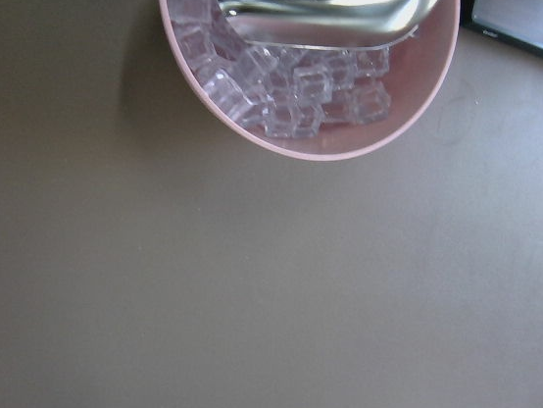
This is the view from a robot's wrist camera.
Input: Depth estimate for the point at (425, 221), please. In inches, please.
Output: 17.1 inches.
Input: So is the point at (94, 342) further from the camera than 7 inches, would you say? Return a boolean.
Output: True
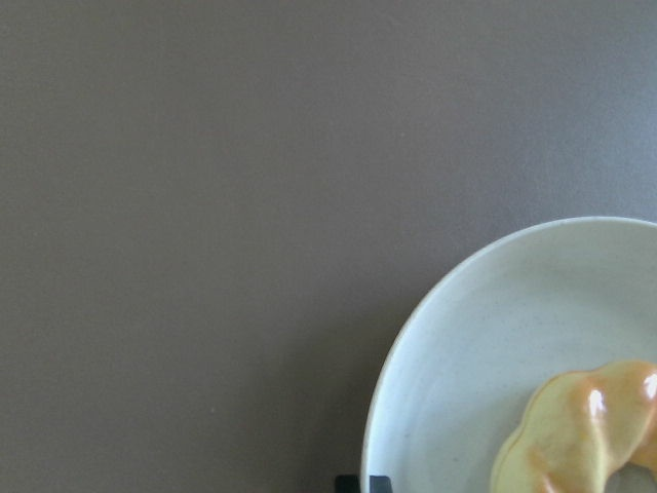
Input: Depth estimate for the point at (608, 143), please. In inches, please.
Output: 8.2 inches.
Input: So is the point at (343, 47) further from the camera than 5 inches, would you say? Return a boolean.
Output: True
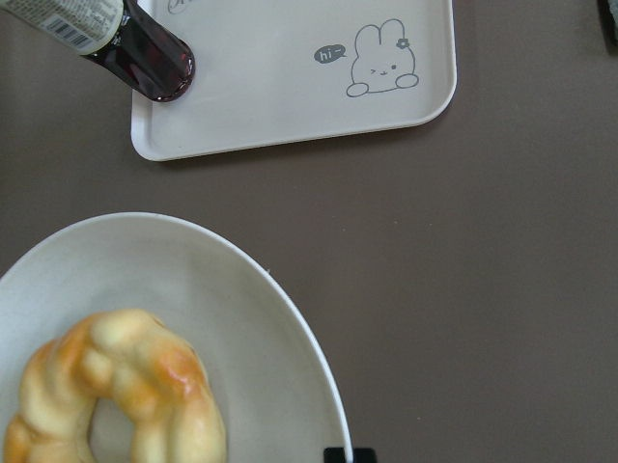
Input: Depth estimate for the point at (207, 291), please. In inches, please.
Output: 8.0 inches.
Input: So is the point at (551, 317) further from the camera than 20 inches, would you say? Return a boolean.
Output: False
